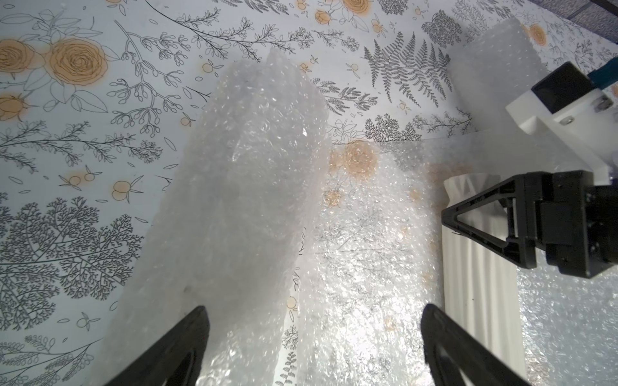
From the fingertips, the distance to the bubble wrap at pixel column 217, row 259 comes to 5.7 centimetres.
